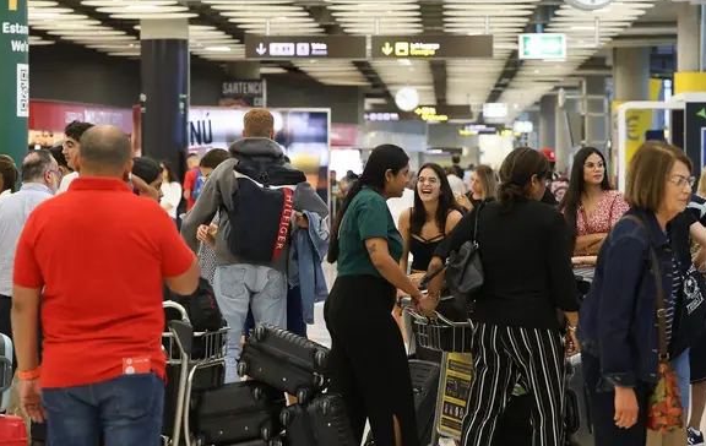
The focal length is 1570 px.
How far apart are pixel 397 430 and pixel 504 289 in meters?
1.43

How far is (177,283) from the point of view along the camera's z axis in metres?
4.61

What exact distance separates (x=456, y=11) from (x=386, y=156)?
17878 mm

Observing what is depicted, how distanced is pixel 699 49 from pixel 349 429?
65.9 ft

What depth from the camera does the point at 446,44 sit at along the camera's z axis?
19.6 meters

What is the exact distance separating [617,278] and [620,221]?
22 centimetres

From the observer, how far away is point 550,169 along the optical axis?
6623 mm

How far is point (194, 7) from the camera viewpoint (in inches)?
945

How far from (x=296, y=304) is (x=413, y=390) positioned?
96 cm

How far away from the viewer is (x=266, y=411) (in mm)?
6162

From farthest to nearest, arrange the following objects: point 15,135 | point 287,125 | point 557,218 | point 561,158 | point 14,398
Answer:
1. point 561,158
2. point 287,125
3. point 15,135
4. point 14,398
5. point 557,218

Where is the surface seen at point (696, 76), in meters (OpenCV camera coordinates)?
(5.48, -2.33, 25.12)

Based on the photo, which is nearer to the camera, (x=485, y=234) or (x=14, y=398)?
(x=485, y=234)

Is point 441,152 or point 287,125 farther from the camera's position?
point 441,152

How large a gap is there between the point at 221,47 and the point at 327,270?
9.12 metres

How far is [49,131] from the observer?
3172cm

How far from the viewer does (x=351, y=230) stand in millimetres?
6505

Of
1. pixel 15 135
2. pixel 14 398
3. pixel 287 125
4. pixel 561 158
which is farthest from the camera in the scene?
pixel 561 158

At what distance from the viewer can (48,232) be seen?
4.45 metres

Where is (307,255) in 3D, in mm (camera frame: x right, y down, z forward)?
(-216, 152, 7360)

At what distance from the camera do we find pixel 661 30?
102 feet

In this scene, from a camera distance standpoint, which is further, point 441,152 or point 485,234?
point 441,152

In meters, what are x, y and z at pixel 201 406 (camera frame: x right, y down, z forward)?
(-0.59, 0.72, 6.14)
